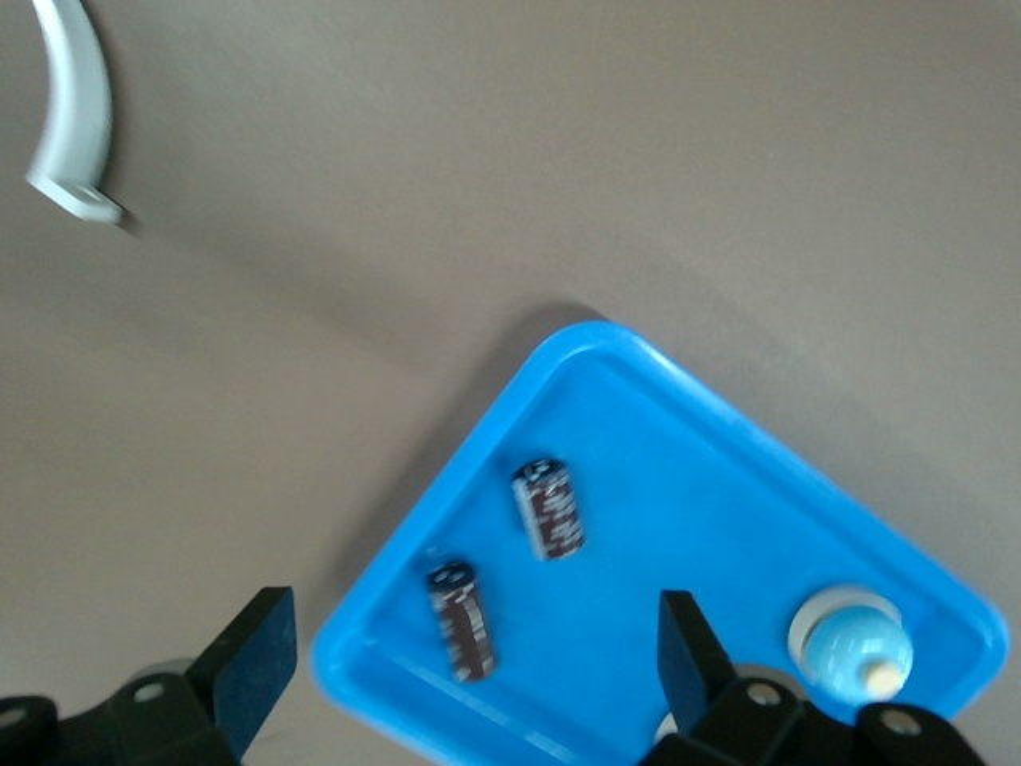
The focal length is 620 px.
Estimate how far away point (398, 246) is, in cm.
30.8
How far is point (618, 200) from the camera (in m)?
0.305
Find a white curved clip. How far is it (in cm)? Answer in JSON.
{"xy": [69, 163], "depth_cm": 27.7}
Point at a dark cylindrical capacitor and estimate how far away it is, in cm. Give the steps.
Position in the image: (455, 599)
Opposite edges: (447, 563), (475, 680)
Size in the image = sqrt((475 - 447)^2 + (680 - 563)^2) = 120 px
True size: about 6.6 cm
Depth = focal length * true size / size in the image = 620 * 6.6 / 120 = 34.1 cm
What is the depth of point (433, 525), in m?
0.313
